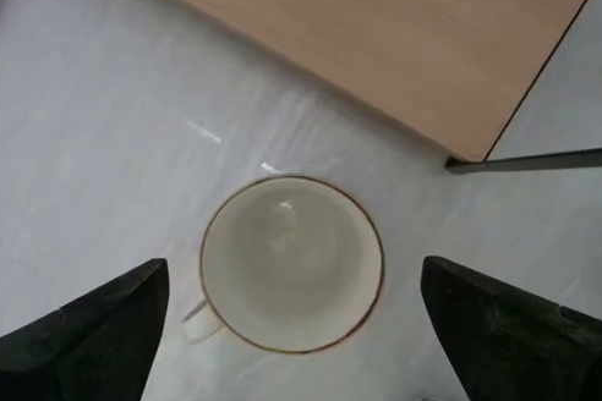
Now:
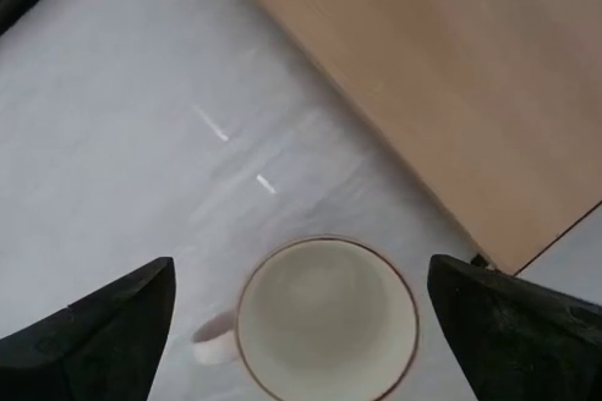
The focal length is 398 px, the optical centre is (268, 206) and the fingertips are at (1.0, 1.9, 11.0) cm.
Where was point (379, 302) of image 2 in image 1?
[350, 242]
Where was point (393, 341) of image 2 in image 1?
[364, 274]
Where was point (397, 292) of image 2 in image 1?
[362, 228]
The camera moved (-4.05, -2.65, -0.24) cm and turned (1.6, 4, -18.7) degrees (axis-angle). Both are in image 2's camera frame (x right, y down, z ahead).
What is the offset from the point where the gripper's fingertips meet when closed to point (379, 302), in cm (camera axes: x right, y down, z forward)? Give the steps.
Match in image 1: (350, 242)
Lens distortion: small
Without the rotation = (350, 242) rotated by (-1.6, -4, 18.7) degrees = (305, 272)
Disparity in x = 305 − 379 = -74 px
Pixels from centre = 305 − 268 = 37 px
Depth = (focal length × move right − pixels from centre × move ahead) / disparity = (398 × (-4.05) − 37 × (-0.24)) / (-74) = (-1611.9 − (-8.88)) / (-74) = -1603.02 / (-74) = 21.7 cm
Right of the camera = (x − centre x) × depth / focal length = (379 − 268) × 21.7 / 398 = 6.1 cm
Down from the camera = (y − centre y) × depth / focal length = (302 − 206) × 21.7 / 398 = 5.2 cm
From the fingertips = (right, down, depth) − fingertips = (6.1, 5.2, 21.7) − (1.0, 1.9, 11.0) = (5.1, 3.3, 10.7) cm
Between the fingers? no
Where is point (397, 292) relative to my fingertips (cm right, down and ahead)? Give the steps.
Match in image 1: (362, 228)
Lens distortion: small
Without the rotation = (362, 228) rotated by (-1.6, -4, 18.7) degrees = (320, 263)
Disparity in x = 320 − 397 = -77 px
Pixels from centre = 320 − 268 = 52 px
Depth = (focal length × move right − pixels from centre × move ahead) / disparity = (398 × (-4.05) − 52 × (-0.24)) / (-77) = (-1611.9 − (-12.48)) / (-77) = -1599.42 / (-77) = 20.8 cm
Right of the camera = (x − centre x) × depth / focal length = (397 − 268) × 20.8 / 398 = 6.7 cm
Down from the camera = (y − centre y) × depth / focal length = (292 − 206) × 20.8 / 398 = 4.5 cm
From the fingertips = (right, down, depth) − fingertips = (6.7, 4.5, 20.8) − (1.0, 1.9, 11.0) = (5.7, 2.6, 9.8) cm
Between the fingers? no
